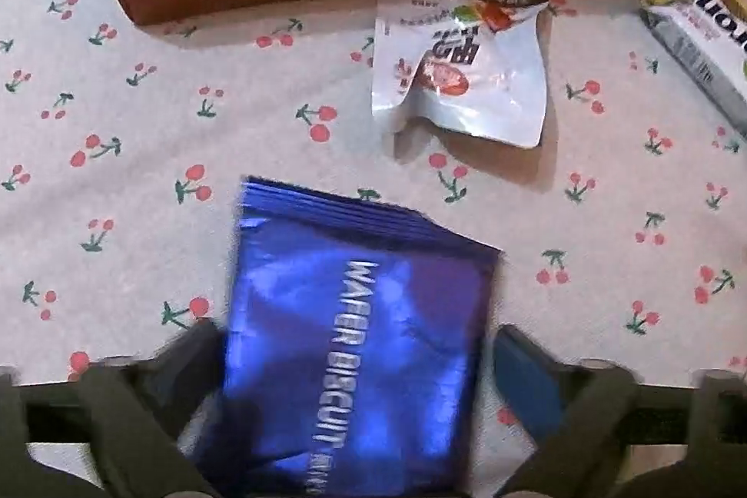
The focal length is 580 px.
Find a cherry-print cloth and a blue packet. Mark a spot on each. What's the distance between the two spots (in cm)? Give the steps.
Cherry-print cloth: pixel (18, 173), depth ≈ 17.9 cm
Blue packet: pixel (360, 308), depth ≈ 14.8 cm
Gap in the image plane ≈ 12.8 cm
Depth gap = 17.9 − 14.8 = 3.1 cm
Straight-line distance = √(gap in the image plane² + depth gap²) = √(12.8² + 3.1²) = 13.2 cm
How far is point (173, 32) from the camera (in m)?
0.205
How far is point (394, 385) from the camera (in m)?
0.142
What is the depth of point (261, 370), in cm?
14.2
